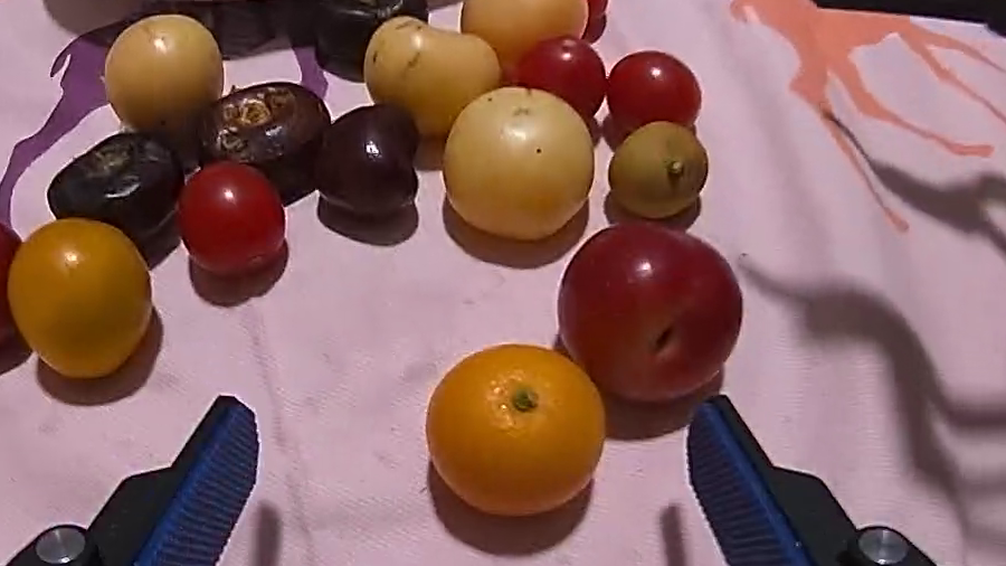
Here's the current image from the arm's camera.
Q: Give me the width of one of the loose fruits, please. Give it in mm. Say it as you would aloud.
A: forty millimetres
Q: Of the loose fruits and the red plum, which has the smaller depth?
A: the red plum
